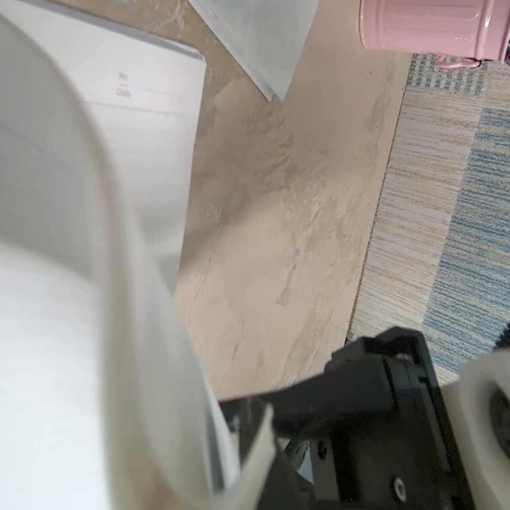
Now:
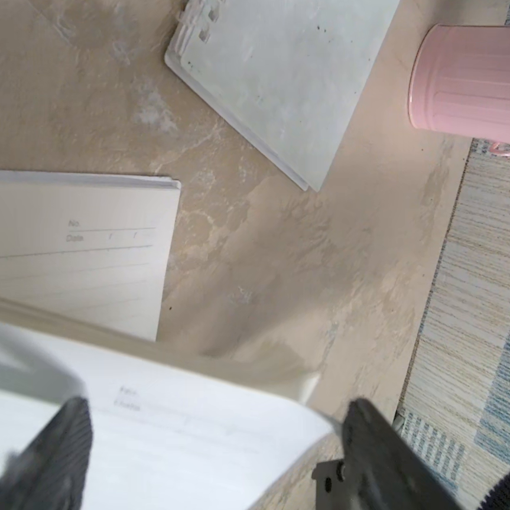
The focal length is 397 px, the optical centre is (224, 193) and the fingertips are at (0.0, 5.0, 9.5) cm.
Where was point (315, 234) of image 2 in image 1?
[279, 151]
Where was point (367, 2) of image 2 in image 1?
out of view
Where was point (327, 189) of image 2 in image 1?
[289, 103]
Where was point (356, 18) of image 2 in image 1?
out of view
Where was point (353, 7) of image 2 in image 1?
out of view
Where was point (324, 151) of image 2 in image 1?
[288, 56]
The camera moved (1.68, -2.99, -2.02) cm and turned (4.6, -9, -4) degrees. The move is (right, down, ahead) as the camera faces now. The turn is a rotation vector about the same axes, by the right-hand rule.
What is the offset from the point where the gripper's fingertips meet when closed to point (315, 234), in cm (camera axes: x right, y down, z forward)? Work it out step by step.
Match in image 1: (279, 151)
Lens distortion: small, but non-square pixels can throw off triangulation
Depth by eye: about 29.5 cm
Right of the camera: about 6.8 cm
Down from the camera: about 2.8 cm
Offset = (right, down, depth) - fingertips = (6.8, 2.8, 29.5) - (0.0, 5.0, 9.5) = (6.8, -2.2, 20.0) cm
Between the fingers? no
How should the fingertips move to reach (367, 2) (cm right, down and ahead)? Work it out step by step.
Match in image 1: out of view, so can't triangulate
Depth by eye: about 25.4 cm
Right of the camera: about 9.2 cm
Down from the camera: about -11.5 cm
Offset = (right, down, depth) - fingertips = (9.2, -11.5, 25.4) - (0.0, 5.0, 9.5) = (9.2, -16.5, 15.9) cm
Between the fingers? no
